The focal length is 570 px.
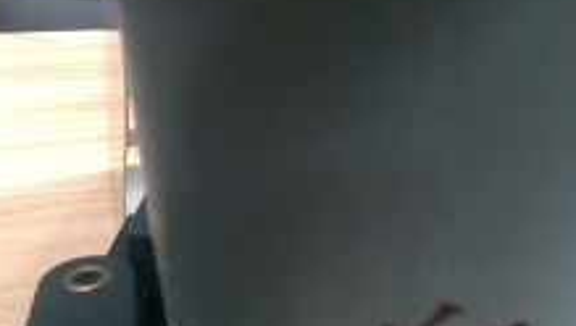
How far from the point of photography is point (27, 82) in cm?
35.3

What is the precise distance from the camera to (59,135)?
319mm

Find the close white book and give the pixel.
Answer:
(453, 122)

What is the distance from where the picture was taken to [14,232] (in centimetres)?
26.0

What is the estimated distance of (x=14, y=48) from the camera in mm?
383

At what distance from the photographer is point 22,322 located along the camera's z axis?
8.90 inches

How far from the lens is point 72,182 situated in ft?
0.95

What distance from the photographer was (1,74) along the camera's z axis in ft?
1.17

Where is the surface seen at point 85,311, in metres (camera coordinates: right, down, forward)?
(-0.025, 0.018, 0.070)

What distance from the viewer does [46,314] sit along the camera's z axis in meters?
0.07
